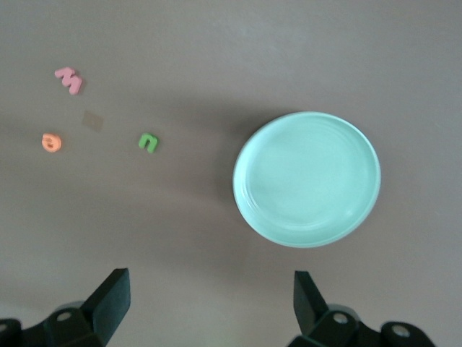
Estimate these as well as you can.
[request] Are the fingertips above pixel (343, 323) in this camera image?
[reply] Yes.
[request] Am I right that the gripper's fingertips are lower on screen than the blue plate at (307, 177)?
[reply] Yes.
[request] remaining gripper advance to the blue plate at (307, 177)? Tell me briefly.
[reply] About 24.1 cm.
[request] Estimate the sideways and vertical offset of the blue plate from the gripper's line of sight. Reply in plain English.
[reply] 12.0 cm right and 2.8 cm up to line up with the blue plate.
